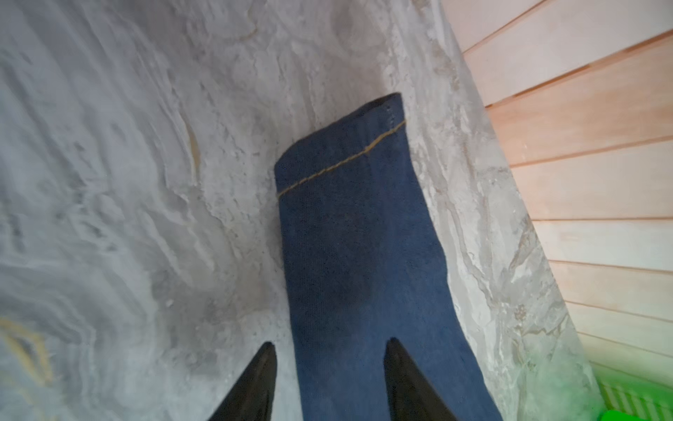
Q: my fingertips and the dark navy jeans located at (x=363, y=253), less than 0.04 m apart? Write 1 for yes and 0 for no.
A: 0
